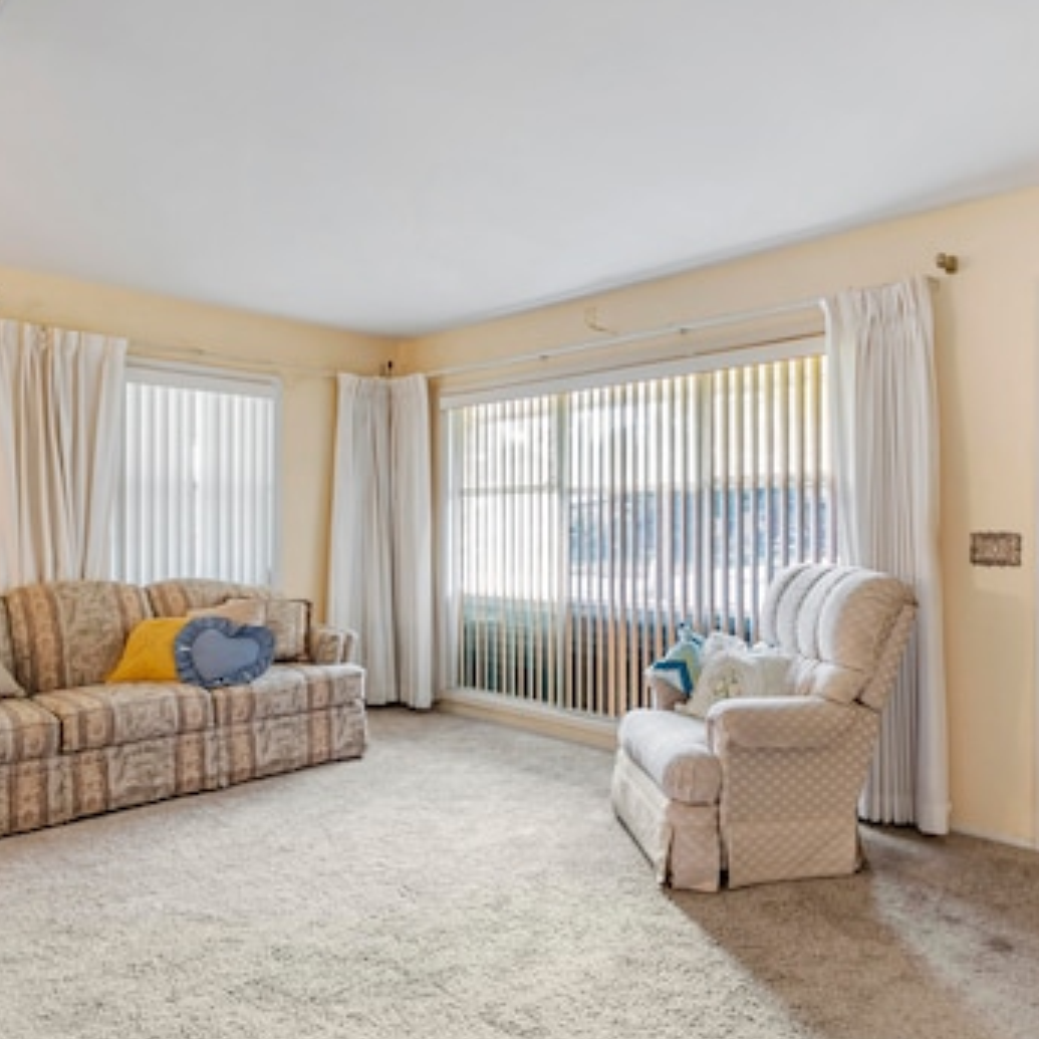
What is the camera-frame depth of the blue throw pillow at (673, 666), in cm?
398.9
